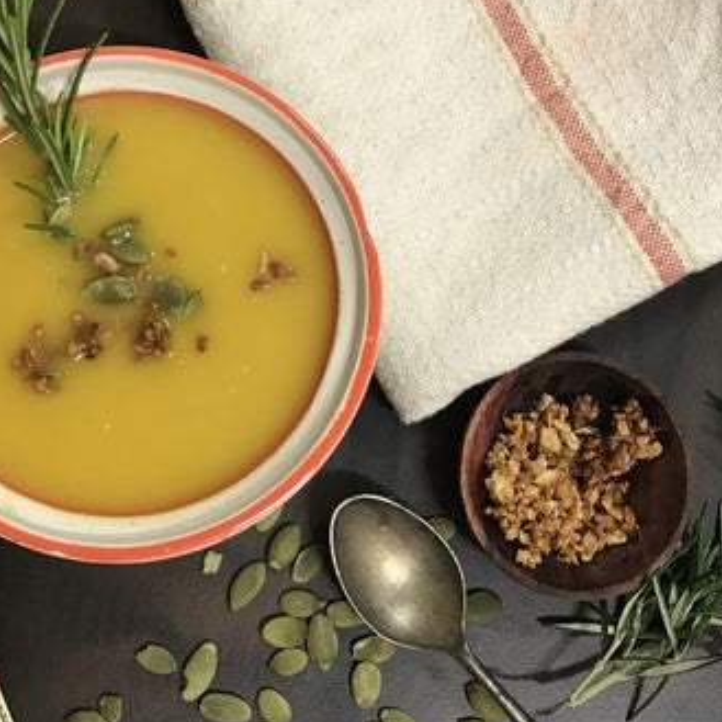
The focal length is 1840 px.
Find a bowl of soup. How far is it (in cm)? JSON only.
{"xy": [137, 317], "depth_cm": 46.3}
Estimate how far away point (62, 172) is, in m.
0.460
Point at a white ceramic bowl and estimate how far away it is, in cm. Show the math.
Location: (273, 466)
Opposite edges: (31, 545), (295, 115)
Span in pixels = √((295 − 31)² + (545 − 115)²) = 505 px
True span ≈ 12.6 cm
Depth = focal length × true span / span in pixels = 1840 × 12.6 / 505 = 45.9 cm
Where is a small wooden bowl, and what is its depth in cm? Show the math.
Location: (644, 481)
Opposite edges: (527, 365), (635, 587)
Span in pixels = √((635 − 527)² + (587 − 365)²) = 247 px
True span ≈ 6.5 cm
Depth = focal length × true span / span in pixels = 1840 × 6.5 / 247 = 48.4 cm
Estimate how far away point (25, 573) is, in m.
0.496
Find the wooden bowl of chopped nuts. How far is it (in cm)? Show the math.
Location: (576, 477)
Opposite edges: (540, 358), (611, 595)
Span in pixels = √((611 − 540)² + (595 − 358)²) = 247 px
True span ≈ 6.6 cm
Depth = focal length × true span / span in pixels = 1840 × 6.6 / 247 = 49.2 cm
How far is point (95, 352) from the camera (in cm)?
46.0
